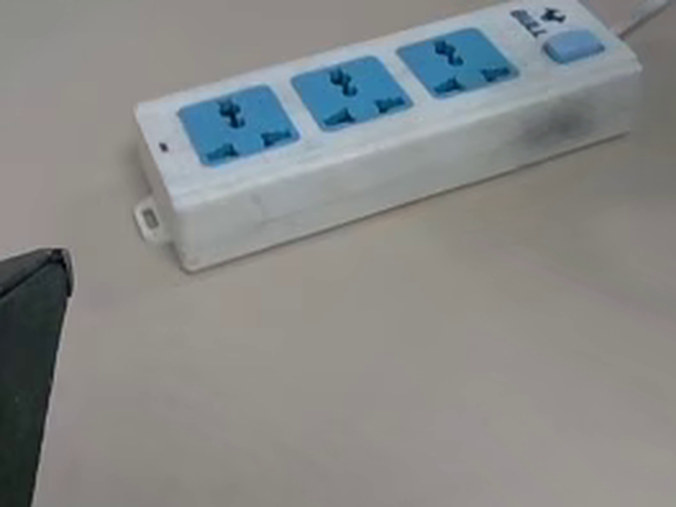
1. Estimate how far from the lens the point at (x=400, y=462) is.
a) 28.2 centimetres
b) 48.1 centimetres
a
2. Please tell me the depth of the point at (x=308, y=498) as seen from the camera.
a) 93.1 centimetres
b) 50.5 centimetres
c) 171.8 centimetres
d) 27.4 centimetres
d
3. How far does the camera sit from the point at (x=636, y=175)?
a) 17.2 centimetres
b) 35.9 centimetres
b
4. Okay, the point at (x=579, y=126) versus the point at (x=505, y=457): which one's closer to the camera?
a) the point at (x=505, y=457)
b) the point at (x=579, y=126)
a
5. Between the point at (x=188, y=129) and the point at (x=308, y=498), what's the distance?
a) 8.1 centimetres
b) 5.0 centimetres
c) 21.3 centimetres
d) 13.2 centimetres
d
